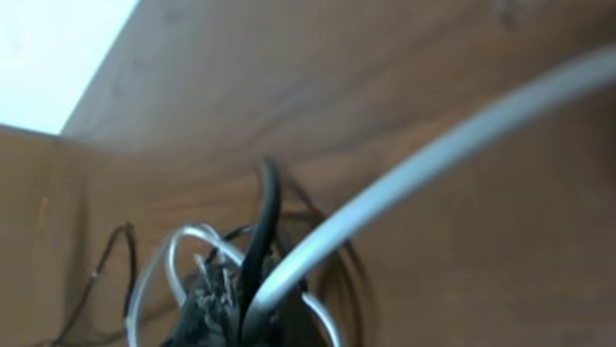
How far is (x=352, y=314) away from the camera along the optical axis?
0.212 m

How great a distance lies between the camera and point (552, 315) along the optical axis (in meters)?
0.149

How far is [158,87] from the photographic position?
49.4cm

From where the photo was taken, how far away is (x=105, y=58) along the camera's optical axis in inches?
30.31

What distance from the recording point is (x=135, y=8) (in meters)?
0.653

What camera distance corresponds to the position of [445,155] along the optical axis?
6.25 inches

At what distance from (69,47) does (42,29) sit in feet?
0.177

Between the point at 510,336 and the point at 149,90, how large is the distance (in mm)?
444

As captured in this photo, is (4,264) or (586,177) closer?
(586,177)

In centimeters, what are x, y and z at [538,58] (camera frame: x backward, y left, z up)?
(-16.3, -6.8, 3.5)

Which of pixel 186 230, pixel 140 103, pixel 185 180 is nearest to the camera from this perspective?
pixel 186 230

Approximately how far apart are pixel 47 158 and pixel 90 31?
0.466 meters

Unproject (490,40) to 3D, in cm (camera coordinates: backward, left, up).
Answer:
(-17.9, -6.0, 4.4)

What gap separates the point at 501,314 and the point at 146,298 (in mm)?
316

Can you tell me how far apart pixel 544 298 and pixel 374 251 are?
0.220ft

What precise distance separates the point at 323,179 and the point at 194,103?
0.641 ft

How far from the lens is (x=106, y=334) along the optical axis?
1.585 ft

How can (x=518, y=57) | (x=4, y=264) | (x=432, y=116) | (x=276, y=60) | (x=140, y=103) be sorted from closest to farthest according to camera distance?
(x=518, y=57), (x=432, y=116), (x=276, y=60), (x=140, y=103), (x=4, y=264)

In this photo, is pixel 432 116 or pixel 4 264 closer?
pixel 432 116

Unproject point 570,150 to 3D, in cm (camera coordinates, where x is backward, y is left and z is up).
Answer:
(-15.2, -7.0, 0.7)

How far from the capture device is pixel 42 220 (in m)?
1.015

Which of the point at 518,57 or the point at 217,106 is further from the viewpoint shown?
the point at 217,106

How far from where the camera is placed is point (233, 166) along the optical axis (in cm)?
32.3
